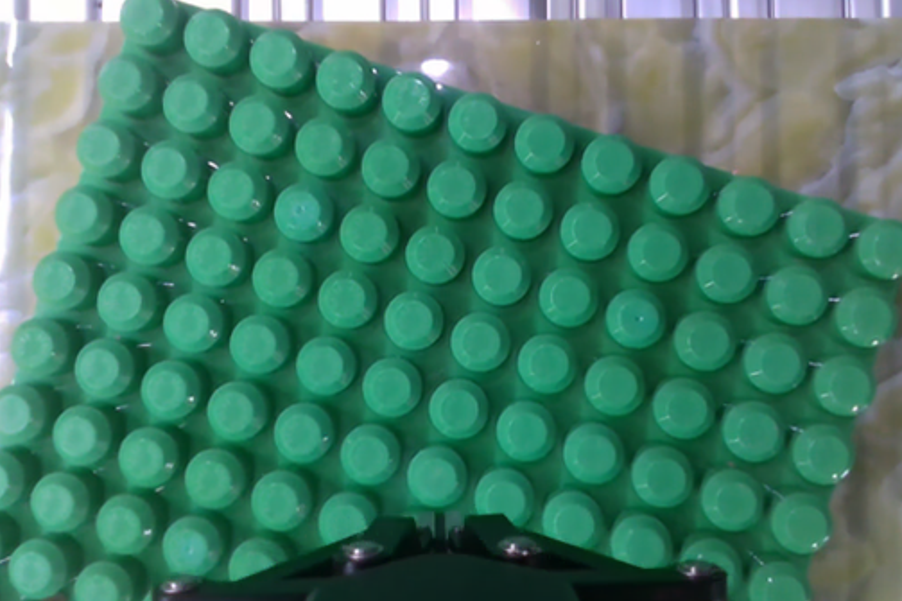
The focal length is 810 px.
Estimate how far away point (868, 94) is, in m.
0.428
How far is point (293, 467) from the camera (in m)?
0.370
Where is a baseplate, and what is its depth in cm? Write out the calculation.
Location: (411, 302)
Edge pixels: (38, 309), (813, 552)
Span in pixels = sqrt((813 - 38)**2 + (552 - 309)**2) = 812 px
Physical span ~ 36.6 cm
Distance = focal length * physical span / span in pixels = 810 * 36.6 / 812 = 36.5 cm
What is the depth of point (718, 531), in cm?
36.5
